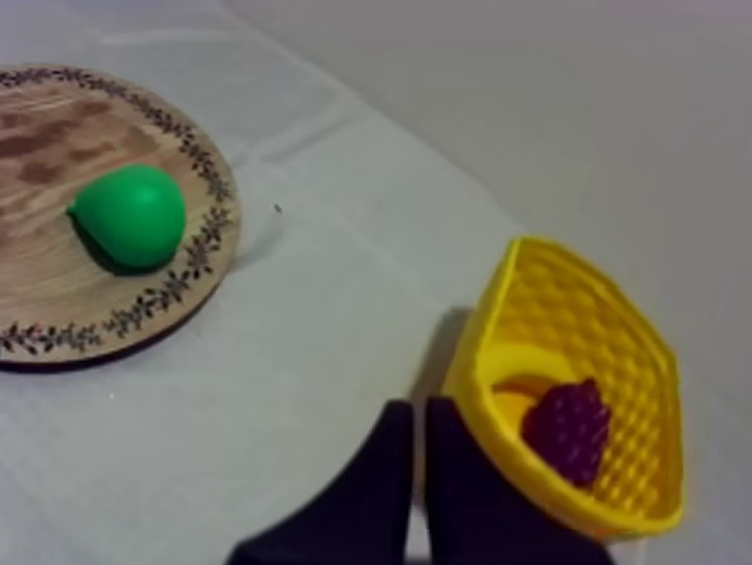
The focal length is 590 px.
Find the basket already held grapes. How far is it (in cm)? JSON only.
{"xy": [571, 430], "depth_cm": 41.2}
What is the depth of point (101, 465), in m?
0.255
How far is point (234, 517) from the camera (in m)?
0.282
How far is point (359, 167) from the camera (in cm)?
55.4
